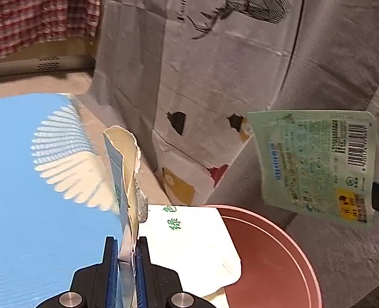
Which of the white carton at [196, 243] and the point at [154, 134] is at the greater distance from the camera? point at [154, 134]
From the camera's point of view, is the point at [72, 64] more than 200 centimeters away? no
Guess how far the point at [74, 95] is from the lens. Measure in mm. 1058
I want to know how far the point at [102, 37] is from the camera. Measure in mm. 989
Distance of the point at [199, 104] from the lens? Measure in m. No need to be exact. 0.59
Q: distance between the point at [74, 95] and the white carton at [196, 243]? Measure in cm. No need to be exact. 103
